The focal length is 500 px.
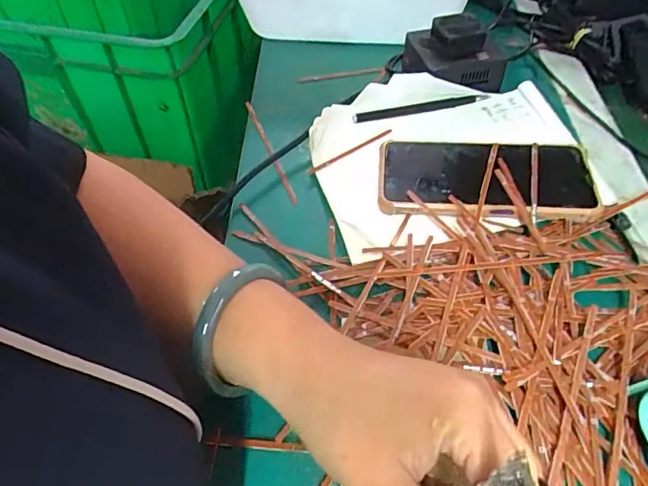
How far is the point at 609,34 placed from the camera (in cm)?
50.8

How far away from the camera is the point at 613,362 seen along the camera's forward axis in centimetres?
30.9

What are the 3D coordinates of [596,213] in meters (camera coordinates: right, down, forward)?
(0.199, -0.021, 0.368)

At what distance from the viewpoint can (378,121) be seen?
1.491 ft

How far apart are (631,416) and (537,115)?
0.269m

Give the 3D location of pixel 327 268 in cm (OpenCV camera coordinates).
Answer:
(0.3, 1.8, 35.9)

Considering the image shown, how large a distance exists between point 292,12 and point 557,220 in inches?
13.19

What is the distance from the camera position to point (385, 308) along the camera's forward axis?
0.329 meters

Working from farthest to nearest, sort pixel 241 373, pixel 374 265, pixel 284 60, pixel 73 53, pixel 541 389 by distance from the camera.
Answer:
pixel 73 53 > pixel 284 60 > pixel 374 265 > pixel 541 389 > pixel 241 373

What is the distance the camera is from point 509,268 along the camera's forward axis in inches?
12.92

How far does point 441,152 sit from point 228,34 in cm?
65.0

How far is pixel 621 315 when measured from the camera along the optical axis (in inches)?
12.32

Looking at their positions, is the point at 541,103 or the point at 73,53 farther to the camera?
the point at 73,53

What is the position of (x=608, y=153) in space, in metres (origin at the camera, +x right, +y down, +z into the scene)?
(0.240, -0.075, 0.426)

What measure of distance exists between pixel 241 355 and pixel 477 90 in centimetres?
34.9

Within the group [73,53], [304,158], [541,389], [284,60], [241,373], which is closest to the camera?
[241,373]

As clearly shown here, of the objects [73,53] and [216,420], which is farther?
[73,53]

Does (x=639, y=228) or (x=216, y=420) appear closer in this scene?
(x=216, y=420)

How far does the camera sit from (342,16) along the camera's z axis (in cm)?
51.5

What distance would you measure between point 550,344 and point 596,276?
77 mm

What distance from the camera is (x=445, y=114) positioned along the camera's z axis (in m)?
0.463

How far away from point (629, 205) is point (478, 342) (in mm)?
178

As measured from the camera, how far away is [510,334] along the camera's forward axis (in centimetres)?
30.9
